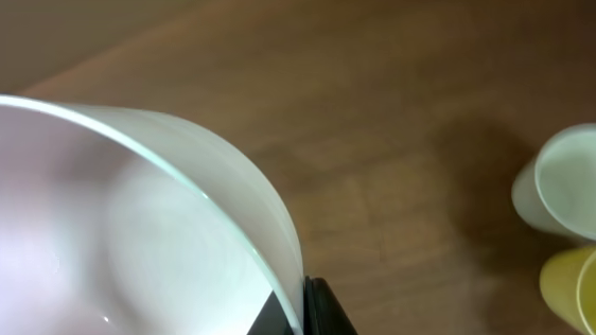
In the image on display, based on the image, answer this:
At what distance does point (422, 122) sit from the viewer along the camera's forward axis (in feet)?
1.154

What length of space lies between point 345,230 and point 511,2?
0.303 meters

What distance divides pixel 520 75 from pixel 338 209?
22.9 centimetres

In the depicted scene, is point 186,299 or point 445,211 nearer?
point 186,299

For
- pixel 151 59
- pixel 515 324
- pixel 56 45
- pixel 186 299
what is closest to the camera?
pixel 186 299

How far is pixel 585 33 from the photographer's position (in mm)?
334

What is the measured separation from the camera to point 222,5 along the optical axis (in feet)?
1.479

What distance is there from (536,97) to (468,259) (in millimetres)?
175

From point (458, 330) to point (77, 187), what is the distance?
1.035 ft

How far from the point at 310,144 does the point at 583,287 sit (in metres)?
0.278

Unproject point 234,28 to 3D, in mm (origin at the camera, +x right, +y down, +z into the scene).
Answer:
(-80, -177, 438)

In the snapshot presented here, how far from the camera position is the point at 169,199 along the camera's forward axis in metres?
0.119

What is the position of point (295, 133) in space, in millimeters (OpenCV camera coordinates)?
(-2, -38, 383)

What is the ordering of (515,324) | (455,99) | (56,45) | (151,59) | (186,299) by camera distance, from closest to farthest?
(186,299)
(515,324)
(455,99)
(151,59)
(56,45)

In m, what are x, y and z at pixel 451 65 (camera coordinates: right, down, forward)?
(0.163, -0.109, 0.359)

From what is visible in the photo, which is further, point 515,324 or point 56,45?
point 56,45

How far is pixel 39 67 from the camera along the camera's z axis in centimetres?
49.7

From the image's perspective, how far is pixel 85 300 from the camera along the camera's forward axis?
5.03 inches

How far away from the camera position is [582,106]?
318 mm

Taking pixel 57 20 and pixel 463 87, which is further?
pixel 57 20

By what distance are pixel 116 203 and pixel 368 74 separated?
31.5 centimetres

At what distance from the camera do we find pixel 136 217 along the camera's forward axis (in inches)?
4.83

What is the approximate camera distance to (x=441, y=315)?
1.004ft
